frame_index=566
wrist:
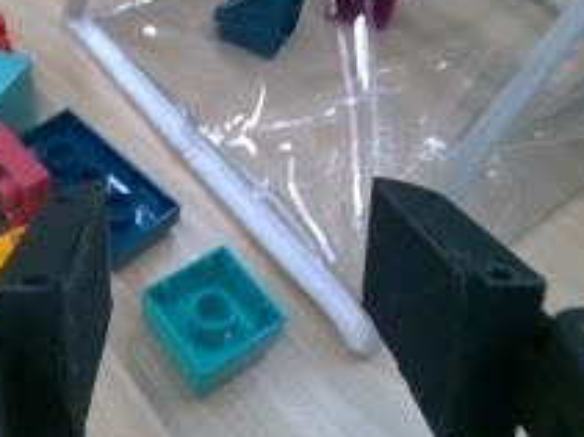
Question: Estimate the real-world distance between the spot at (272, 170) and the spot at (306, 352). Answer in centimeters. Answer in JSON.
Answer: {"result_cm": 7.6}

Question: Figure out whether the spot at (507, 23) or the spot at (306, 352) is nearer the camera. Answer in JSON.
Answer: {"result": "spot at (306, 352)"}

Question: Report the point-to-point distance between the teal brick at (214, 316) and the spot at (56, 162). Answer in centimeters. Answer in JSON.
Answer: {"result_cm": 8.6}

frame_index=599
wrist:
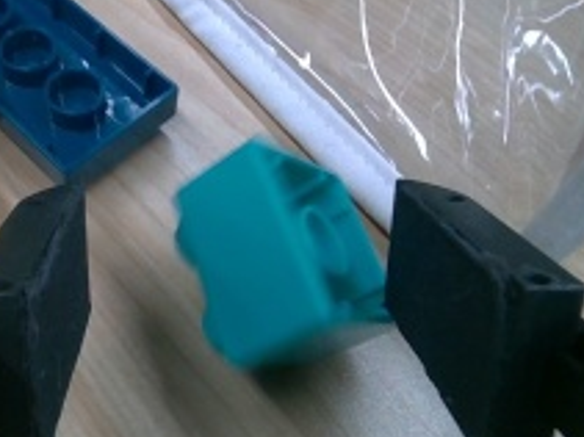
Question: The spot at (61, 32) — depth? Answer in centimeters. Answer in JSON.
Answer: {"result_cm": 13.2}

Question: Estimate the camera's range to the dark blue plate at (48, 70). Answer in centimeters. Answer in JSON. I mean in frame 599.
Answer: {"result_cm": 12.3}

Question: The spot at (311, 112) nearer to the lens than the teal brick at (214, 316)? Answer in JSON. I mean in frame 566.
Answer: {"result": false}

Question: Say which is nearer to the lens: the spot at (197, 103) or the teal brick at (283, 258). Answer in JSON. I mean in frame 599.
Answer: {"result": "teal brick at (283, 258)"}

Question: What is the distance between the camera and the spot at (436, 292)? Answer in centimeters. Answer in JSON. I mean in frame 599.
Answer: {"result_cm": 8.3}

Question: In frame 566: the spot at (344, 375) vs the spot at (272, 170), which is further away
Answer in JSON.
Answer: {"result": "spot at (272, 170)"}

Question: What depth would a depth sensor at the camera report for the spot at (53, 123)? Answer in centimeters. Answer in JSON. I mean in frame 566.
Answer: {"result_cm": 21.7}

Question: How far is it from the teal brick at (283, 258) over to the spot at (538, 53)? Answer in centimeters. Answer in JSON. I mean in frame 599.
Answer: {"result_cm": 11.4}

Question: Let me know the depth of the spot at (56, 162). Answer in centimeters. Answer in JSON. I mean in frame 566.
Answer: {"result_cm": 21.3}

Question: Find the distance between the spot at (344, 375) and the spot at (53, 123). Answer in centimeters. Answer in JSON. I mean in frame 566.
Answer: {"result_cm": 13.8}

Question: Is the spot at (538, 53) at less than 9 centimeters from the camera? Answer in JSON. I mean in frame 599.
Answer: {"result": false}

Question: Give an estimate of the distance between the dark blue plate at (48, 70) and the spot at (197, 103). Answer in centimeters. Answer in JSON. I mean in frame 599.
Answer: {"result_cm": 3.6}

